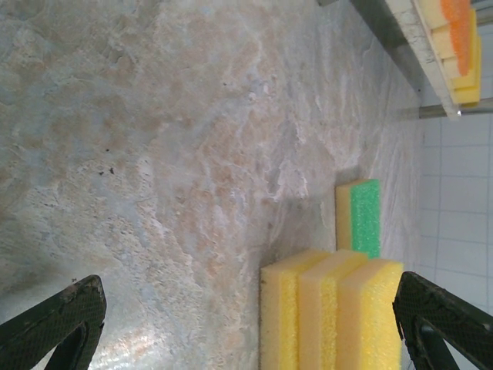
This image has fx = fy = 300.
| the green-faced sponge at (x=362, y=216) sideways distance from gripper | right: 4 inches |
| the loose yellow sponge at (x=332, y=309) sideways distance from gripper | right: 2 inches |
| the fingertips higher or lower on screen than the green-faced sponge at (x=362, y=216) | lower |
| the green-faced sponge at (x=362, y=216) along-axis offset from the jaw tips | 7 inches |
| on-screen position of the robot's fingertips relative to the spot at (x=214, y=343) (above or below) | above |
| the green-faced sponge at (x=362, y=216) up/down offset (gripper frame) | down: 3 inches |
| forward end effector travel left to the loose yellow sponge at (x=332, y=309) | 2 inches |
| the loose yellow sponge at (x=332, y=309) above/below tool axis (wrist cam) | down: 3 inches |
